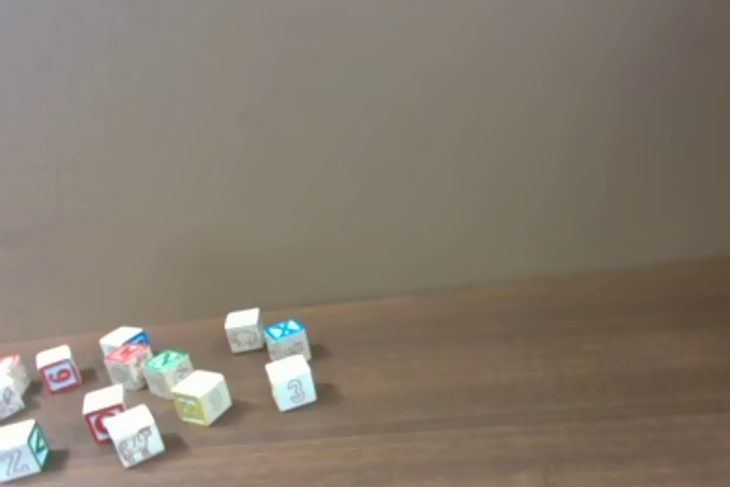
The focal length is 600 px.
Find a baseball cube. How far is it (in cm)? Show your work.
Pixel: (17, 445)
Opposite edges: (8, 426), (22, 476)
Apparent size = sqrt((22 - 8)^2 + (476 - 426)^2) = 52 px
Actual size ≈ 3.8 cm
Depth = focal length * actual size / apparent size = 600 * 3.8 / 52 = 43.8 cm
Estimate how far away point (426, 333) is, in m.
0.557
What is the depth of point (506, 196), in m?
0.597
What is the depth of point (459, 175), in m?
0.590
